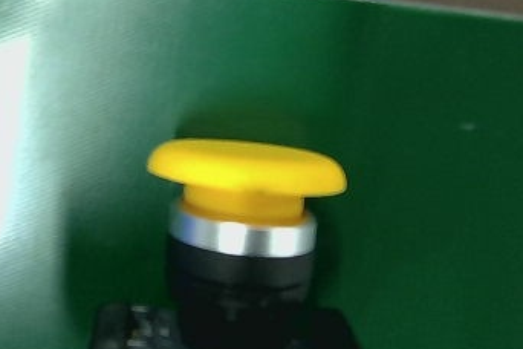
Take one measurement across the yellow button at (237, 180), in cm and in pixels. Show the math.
Actual size ~ 3.9 cm
Endpoints: (148, 170), (336, 193)
Apparent size = sqrt((336 - 148)**2 + (193 - 170)**2) = 189 px
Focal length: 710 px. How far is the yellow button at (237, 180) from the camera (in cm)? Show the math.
Distance = focal length * actual size / apparent size = 710 * 3.9 / 189 = 14.7 cm
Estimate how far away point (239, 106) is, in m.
0.17
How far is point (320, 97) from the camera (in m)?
0.17
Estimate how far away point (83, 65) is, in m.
0.17
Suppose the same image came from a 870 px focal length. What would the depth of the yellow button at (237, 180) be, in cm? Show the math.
Distance = focal length * actual size / apparent size = 870 * 3.9 / 189 = 18.0 cm
